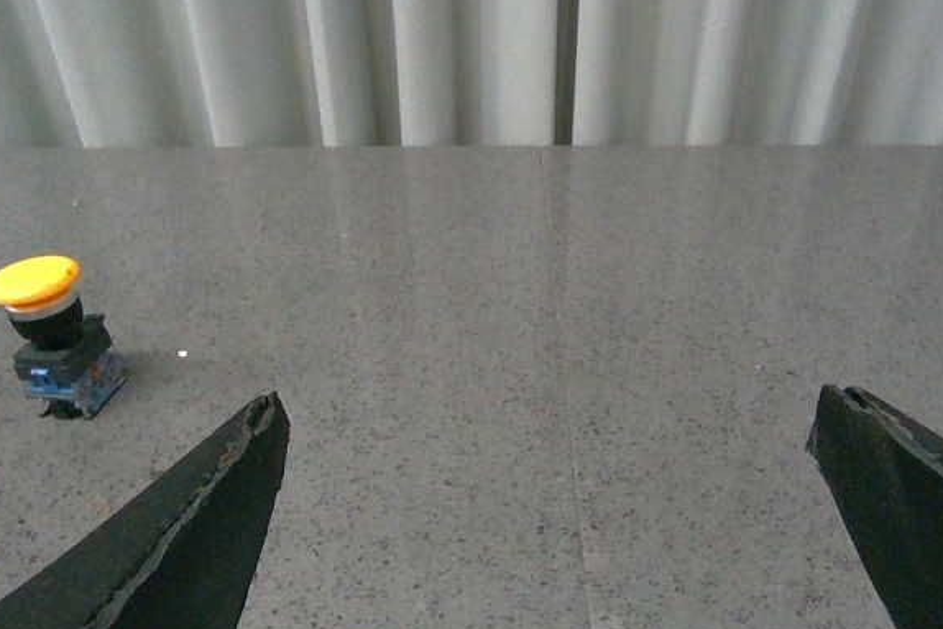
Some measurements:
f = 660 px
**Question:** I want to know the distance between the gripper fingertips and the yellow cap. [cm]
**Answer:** roughly 29.0 cm

